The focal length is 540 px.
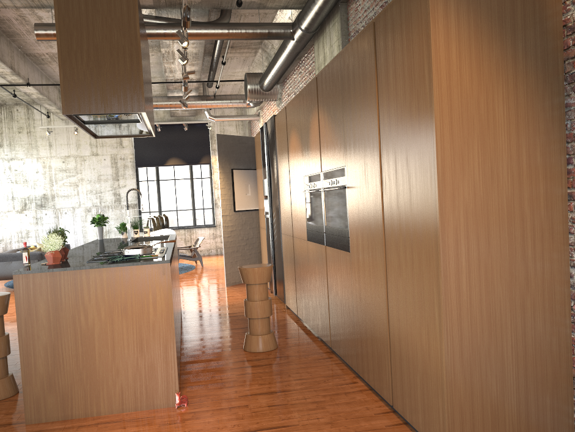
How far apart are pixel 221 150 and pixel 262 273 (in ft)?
18.0

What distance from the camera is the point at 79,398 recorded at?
4432 millimetres

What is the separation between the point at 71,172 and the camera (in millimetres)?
17421

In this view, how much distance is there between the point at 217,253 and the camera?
18365 mm

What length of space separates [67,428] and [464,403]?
3.03 meters

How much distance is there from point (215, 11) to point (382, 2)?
475cm

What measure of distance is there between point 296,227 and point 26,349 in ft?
12.5

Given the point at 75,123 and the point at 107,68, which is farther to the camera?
the point at 75,123

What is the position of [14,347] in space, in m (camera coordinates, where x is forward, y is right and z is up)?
(6.98, -3.56, -1.71)

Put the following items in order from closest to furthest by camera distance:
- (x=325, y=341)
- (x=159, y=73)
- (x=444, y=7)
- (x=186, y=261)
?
(x=444, y=7) → (x=325, y=341) → (x=159, y=73) → (x=186, y=261)

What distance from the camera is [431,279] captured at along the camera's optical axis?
337 cm

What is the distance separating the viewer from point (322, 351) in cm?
601

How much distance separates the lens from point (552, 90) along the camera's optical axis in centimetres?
334

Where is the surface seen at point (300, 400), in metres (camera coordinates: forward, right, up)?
(4.58, 0.11, -1.57)

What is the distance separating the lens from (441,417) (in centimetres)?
333

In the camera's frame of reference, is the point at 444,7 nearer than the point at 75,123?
Yes

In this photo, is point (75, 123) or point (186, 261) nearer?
point (75, 123)

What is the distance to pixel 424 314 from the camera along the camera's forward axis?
349 centimetres

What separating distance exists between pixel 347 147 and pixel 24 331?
314 centimetres

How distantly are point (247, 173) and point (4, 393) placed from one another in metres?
7.37

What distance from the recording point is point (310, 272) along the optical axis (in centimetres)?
666

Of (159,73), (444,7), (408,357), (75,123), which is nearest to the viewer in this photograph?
(444,7)

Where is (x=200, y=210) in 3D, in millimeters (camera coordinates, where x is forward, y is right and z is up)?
(18327, -2942, 174)
